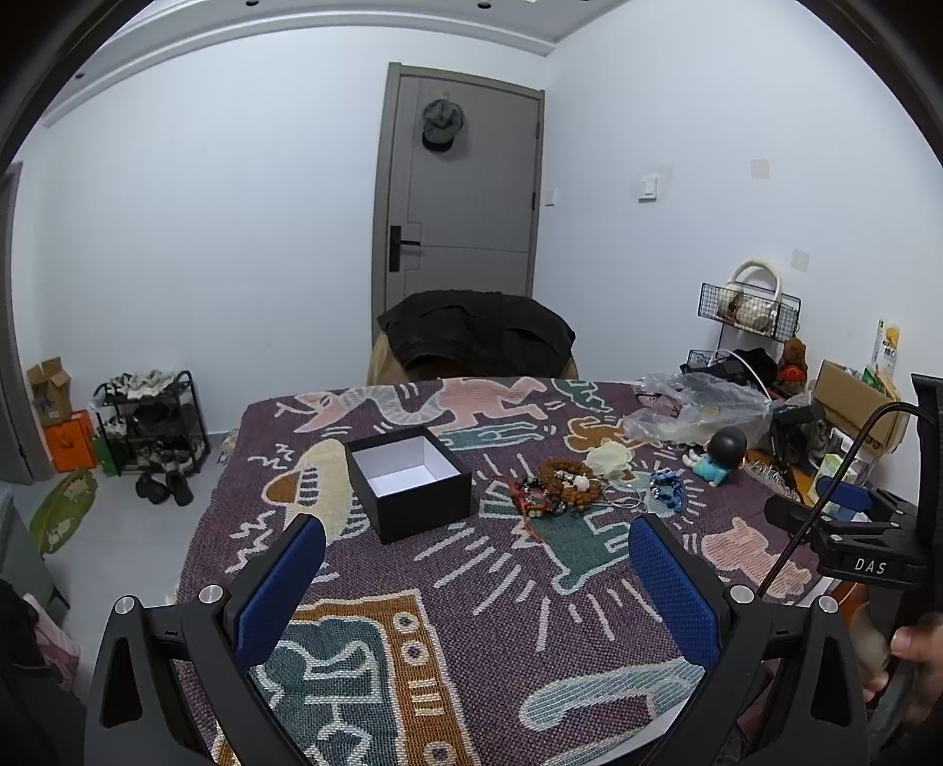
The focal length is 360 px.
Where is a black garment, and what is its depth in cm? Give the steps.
Position in the image: (495, 333)
Edges: (380, 326), (574, 340)
Span in the image = sqrt((574 - 380)**2 + (340 - 326)**2) = 195 px
Actual span ~ 49.9 cm
Distance from the camera = focal length * actual span / span in the image = 360 * 49.9 / 195 = 92.1 cm
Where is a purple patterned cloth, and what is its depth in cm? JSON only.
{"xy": [489, 639], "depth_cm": 24.7}
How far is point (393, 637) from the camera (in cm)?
23.9
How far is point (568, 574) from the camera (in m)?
0.314
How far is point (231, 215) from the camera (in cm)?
126.9
